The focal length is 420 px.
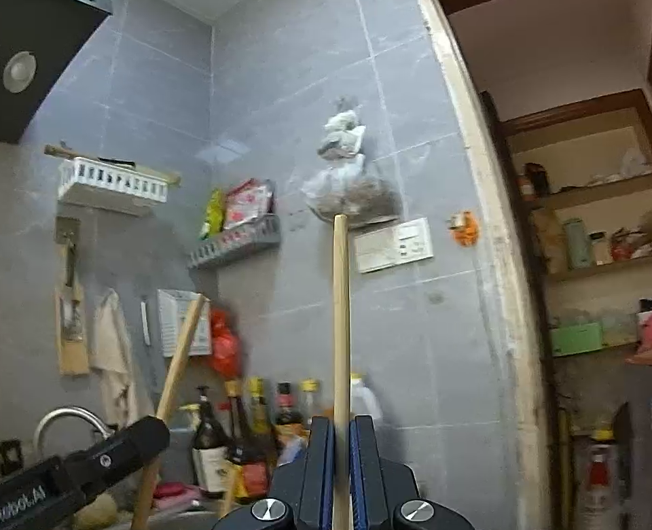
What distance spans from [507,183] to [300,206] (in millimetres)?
504

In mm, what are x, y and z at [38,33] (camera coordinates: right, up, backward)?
(-445, 381, -464)

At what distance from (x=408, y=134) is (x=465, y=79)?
0.644 feet

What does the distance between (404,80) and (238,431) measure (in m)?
0.884

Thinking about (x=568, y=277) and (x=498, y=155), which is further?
(x=568, y=277)

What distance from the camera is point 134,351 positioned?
893 mm

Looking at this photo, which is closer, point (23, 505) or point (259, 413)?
point (23, 505)

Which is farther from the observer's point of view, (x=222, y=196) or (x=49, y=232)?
(x=222, y=196)

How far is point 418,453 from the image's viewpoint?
79.0 centimetres

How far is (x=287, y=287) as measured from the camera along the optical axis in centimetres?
103.5

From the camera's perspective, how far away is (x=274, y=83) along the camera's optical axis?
1163 mm

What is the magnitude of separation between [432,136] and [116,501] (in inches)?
41.73

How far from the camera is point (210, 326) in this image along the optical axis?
1.027m

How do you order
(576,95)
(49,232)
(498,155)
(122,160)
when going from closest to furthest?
(49,232)
(498,155)
(122,160)
(576,95)

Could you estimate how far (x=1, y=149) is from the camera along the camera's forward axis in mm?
706

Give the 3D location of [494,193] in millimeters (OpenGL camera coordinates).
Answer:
(336, 150, -789)

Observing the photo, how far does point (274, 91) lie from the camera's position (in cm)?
115.5

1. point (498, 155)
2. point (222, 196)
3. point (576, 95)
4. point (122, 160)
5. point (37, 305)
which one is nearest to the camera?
point (37, 305)

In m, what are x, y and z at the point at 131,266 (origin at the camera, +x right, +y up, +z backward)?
(-0.476, 0.008, -0.949)

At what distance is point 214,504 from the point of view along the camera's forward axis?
781 millimetres

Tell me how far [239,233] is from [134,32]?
80.1 cm

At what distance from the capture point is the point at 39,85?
0.589 meters

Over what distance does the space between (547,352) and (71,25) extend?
174.8cm
